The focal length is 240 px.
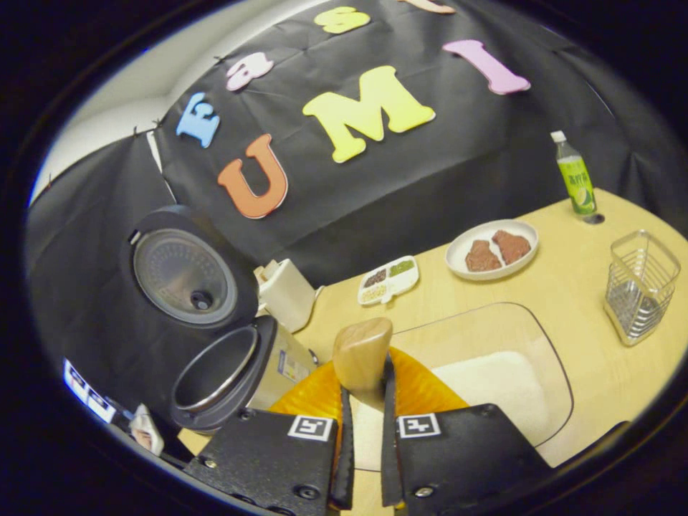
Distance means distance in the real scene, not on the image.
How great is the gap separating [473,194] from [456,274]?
0.997 ft

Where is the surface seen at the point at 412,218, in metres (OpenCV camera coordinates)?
(0.200, -0.131, 0.648)

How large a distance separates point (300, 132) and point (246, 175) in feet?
0.880

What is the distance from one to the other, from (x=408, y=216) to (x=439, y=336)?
0.438 meters

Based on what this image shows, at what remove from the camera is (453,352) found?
26.7cm

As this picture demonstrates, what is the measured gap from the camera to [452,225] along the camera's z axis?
0.618 meters

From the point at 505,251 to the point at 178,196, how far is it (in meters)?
1.197

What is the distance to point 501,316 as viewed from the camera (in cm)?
26.7

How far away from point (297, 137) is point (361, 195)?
311 mm

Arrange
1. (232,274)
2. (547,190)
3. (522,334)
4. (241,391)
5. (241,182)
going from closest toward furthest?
(241,391) → (522,334) → (232,274) → (547,190) → (241,182)

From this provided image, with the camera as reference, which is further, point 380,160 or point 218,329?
point 380,160

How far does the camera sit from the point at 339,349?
0.312ft

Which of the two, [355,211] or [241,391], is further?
[355,211]

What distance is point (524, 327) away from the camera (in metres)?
0.223

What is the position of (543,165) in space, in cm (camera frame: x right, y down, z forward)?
(58.1, -32.3, 43.2)

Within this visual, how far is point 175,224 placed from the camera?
23.7cm

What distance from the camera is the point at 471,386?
0.654 feet

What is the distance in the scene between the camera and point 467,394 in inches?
7.55

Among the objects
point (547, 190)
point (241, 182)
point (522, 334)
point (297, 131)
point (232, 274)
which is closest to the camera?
point (522, 334)

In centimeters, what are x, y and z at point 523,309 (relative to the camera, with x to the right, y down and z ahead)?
(25.5, 8.4, 24.8)

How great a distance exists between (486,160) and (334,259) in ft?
1.956

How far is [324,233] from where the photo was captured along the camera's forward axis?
748 mm

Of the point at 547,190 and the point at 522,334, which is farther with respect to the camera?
the point at 547,190
